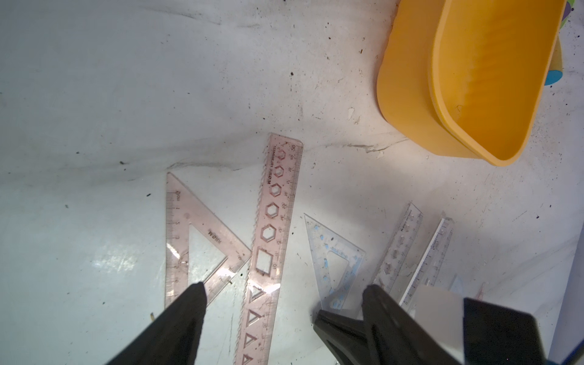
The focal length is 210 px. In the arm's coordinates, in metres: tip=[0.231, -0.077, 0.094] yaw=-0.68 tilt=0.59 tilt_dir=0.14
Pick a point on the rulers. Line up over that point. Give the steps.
Rulers: pixel (274, 221)
Going straight down, the gripper lands at: (247, 241)
Error right in the image ≈ 0.022 m
Error up in the image ≈ 0.014 m
Image right, in the arm's axes = (cos(yaw), sin(yaw)) = (cos(-0.68), sin(-0.68)) = (0.778, -0.629)
Image up, in the arm's axes = (-sin(yaw), cos(yaw)) = (0.629, 0.778)
Move = error right × image right + error up × image up = 0.022 × (0.778, -0.629) + 0.014 × (0.629, 0.778) = (0.026, -0.003) m
New position = tip + move = (0.231, -0.077) + (0.026, -0.003) = (0.257, -0.080) m
Distance to move = √(0.026² + (-0.003)²) = 0.026 m
Lined up before the move (within 0.02 m)? 0.026 ≥ 0.02, so no
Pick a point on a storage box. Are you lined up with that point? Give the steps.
Storage box: pixel (404, 94)
Going straight down, the gripper lands at: (247, 241)
Error right in the image ≈ 0.124 m
Error up in the image ≈ 0.113 m
Image right, in the arm's axes = (cos(yaw), sin(yaw)) = (cos(-0.68), sin(-0.68)) = (0.778, -0.629)
Image up, in the arm's axes = (-sin(yaw), cos(yaw)) = (0.629, 0.778)
Move = error right × image right + error up × image up = 0.124 × (0.778, -0.629) + 0.113 × (0.629, 0.778) = (0.168, 0.010) m
New position = tip + move = (0.231, -0.077) + (0.168, 0.010) = (0.399, -0.067) m
Distance to move = √(0.168² + 0.010²) = 0.168 m
Lined up (within 0.02 m)? 0.168 ≥ 0.02, so no
